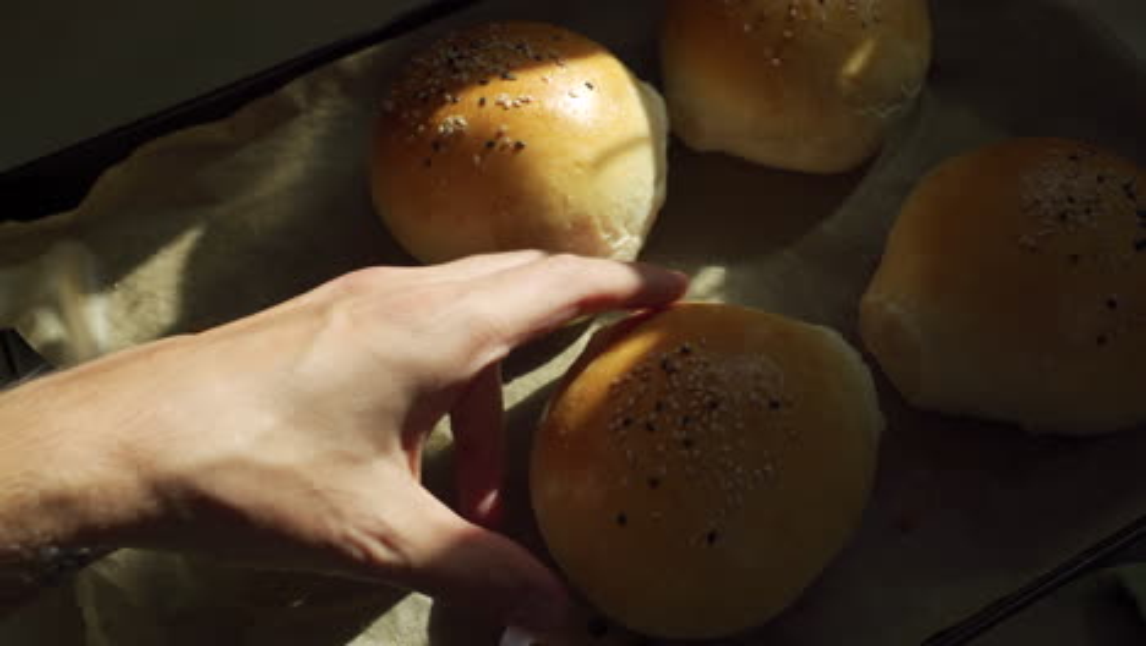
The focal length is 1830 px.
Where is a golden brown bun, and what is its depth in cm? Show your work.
Pixel: (706, 468)
Edge pixels: (564, 571), (858, 356)
Size in the image = sqrt((858 - 564)**2 + (571 - 356)**2) = 364 px
Actual size ~ 10.2 cm
Depth = focal length * actual size / size in the image = 1830 * 10.2 / 364 = 51.3 cm
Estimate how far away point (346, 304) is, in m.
0.506
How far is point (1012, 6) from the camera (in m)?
0.618
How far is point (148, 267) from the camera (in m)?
0.606
